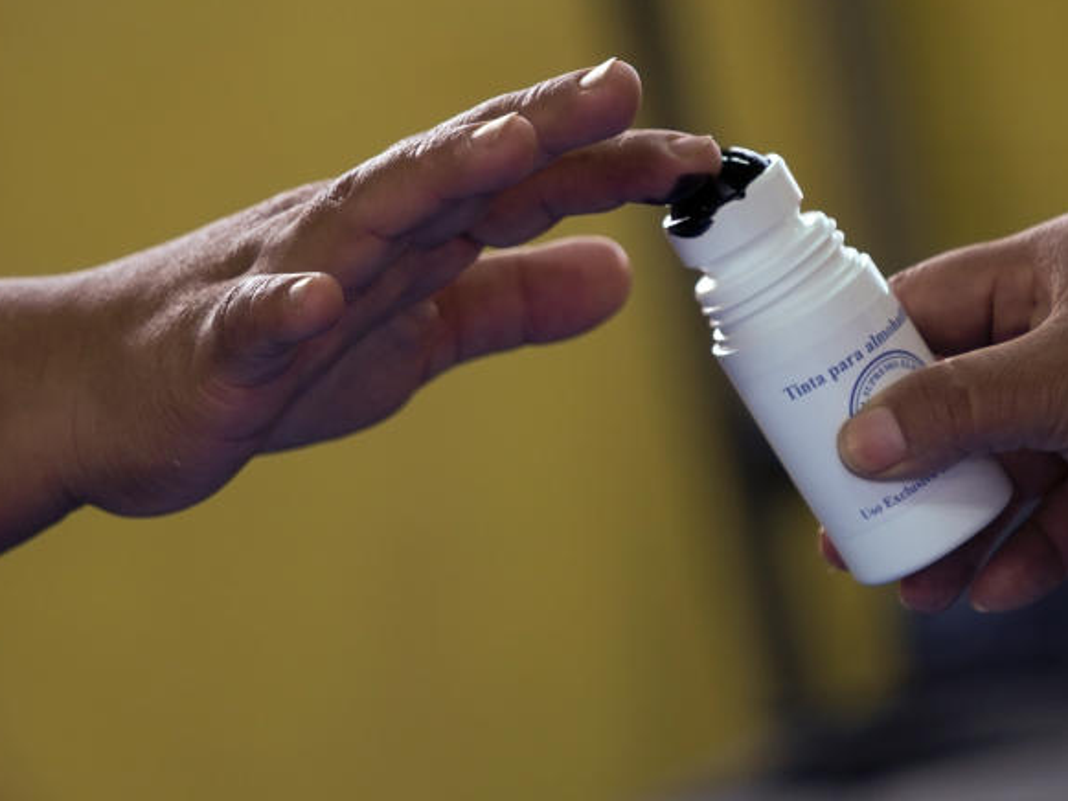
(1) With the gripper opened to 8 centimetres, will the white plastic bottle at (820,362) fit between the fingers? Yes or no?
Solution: Yes
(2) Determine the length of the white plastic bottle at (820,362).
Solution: Roughly 9.3 centimetres
